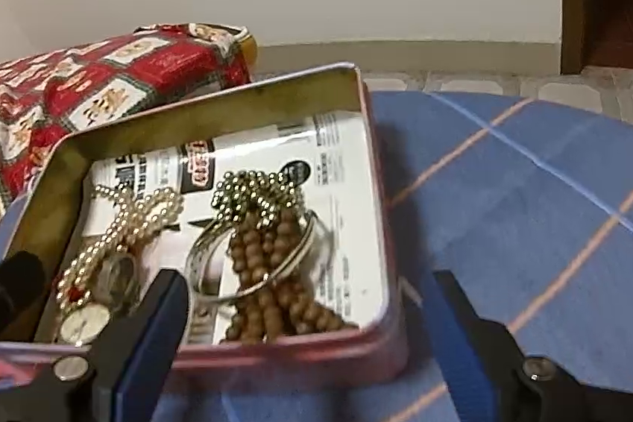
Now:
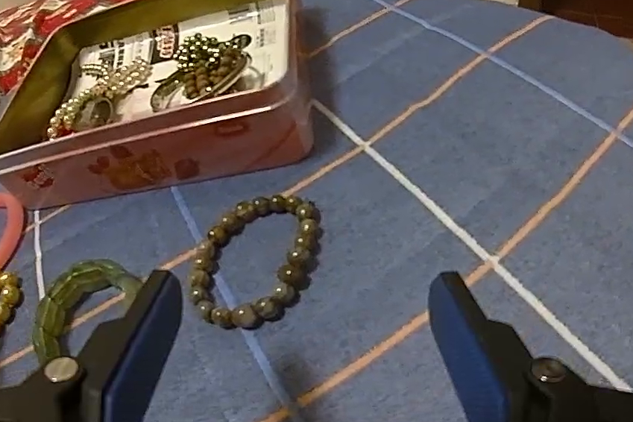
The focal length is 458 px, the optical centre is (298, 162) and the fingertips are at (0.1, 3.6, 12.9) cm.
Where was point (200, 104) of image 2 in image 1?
[264, 325]
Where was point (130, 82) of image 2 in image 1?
[156, 221]
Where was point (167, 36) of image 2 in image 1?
[200, 155]
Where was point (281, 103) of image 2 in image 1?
[374, 345]
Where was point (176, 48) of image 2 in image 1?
[212, 176]
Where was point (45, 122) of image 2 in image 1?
[55, 263]
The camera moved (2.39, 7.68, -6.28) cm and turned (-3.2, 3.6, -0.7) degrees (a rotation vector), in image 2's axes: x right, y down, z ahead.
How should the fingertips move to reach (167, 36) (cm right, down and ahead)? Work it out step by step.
Same point in image 1: (200, 155)
Lens distortion: too large to triangulate
Depth ≈ 33.6 cm
Right of the camera ≈ -10.2 cm
Down from the camera ≈ -9.8 cm
Offset = (right, down, depth) - fingertips = (-10.2, -9.8, 33.6) - (0.1, 3.6, 12.9) = (-10.3, -13.4, 20.7) cm
Would the fingertips close on that exact spot? no
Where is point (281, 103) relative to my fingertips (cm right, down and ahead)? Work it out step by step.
Same point in image 1: (374, 345)
Lens distortion: significant, but it mostly cancels in the depth
With the camera's turn undone = (374, 345) rotated by (3.2, -3.6, 0.7) degrees = (341, 315)
Disparity in y = 315 - 103 = 212 px
Pixels from centre = 315 - 162 = 153 px
Depth = (focal length * move down - pixels from centre * move ahead) / disparity = (458 * 7.68 - 153 * (-6.28)) / 212 = (3517.44 - (-960.84)) / 212 = 4478.28 / 212 = 21.1 cm
Right of the camera = (x - centre x) * depth / focal length = (281 - 298) * 21.1 / 458 = -0.8 cm
Down from the camera = (y - centre y) * depth / focal length = (103 - 162) * 21.1 / 458 = -2.7 cm
Offset = (right, down, depth) - fingertips = (-0.8, -2.7, 21.1) - (0.1, 3.6, 12.9) = (-0.9, -6.3, 8.2) cm
Would the fingertips close on that exact spot? no
